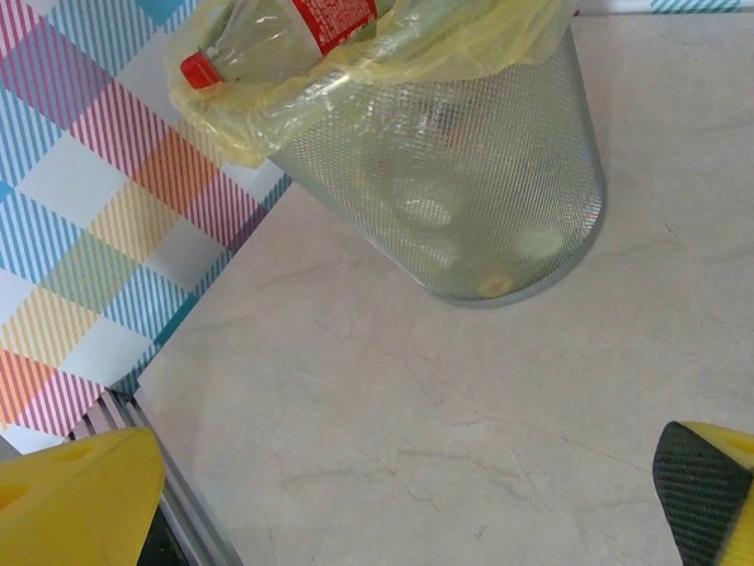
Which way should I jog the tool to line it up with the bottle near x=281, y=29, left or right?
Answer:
left
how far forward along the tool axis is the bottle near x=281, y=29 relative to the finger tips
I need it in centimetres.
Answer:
27.2
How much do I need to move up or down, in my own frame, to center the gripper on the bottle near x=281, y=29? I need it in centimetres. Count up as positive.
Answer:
+6.6
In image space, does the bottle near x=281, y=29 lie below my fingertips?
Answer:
no
